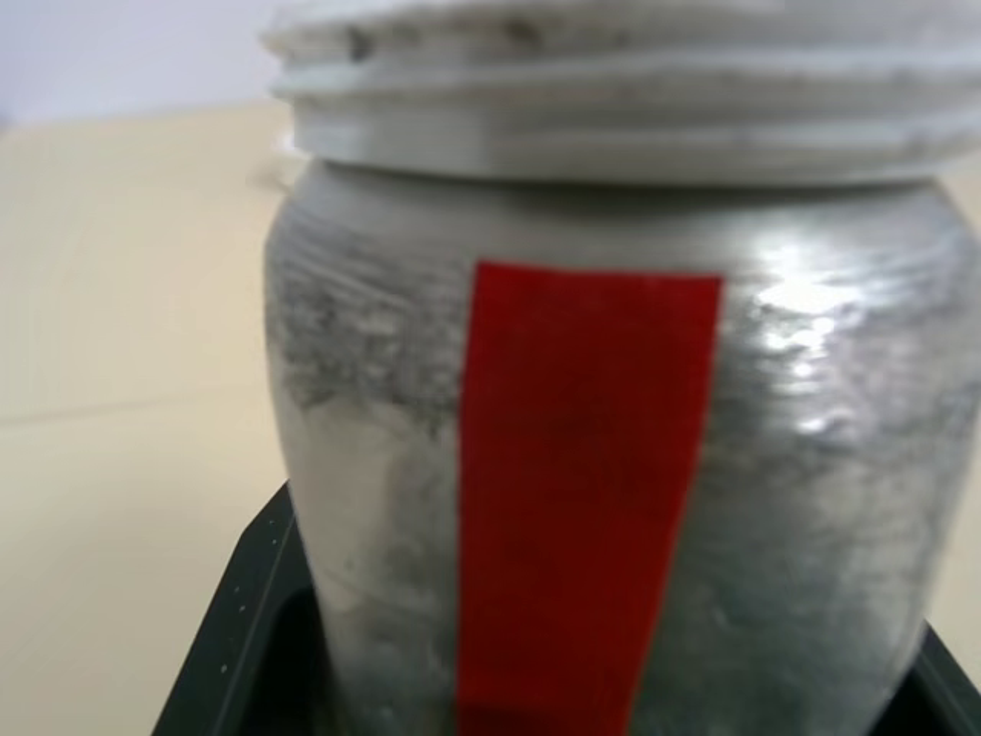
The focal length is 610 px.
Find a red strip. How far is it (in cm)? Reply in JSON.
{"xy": [587, 379], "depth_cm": 6.9}
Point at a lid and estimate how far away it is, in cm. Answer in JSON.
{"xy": [543, 91], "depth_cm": 11.8}
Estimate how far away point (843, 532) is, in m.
0.072
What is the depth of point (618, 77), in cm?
12.0
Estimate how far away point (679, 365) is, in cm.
7.9
